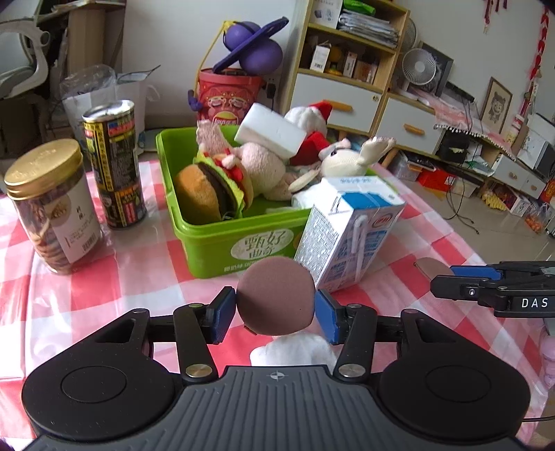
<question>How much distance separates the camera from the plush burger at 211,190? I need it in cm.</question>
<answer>roughly 21.9 centimeters</answer>
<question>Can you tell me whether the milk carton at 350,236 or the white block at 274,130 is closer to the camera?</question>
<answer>the milk carton</answer>
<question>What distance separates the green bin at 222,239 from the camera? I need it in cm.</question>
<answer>roughly 18.6 centimeters</answer>
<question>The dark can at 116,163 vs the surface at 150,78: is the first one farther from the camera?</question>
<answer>no</answer>
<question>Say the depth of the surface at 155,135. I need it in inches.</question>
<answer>roughly 41.5 inches</answer>
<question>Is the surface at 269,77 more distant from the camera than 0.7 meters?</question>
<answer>yes</answer>
